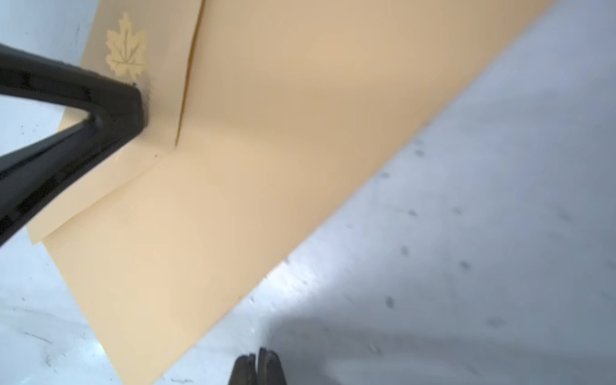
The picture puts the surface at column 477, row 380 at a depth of 7.6 cm.
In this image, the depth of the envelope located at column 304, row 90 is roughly 8.1 cm.
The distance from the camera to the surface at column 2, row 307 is 18.5 cm.
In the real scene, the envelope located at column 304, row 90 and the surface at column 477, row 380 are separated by 7.6 cm, point to point.
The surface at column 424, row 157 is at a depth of 7.4 cm.
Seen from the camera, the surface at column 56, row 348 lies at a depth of 15.9 cm.
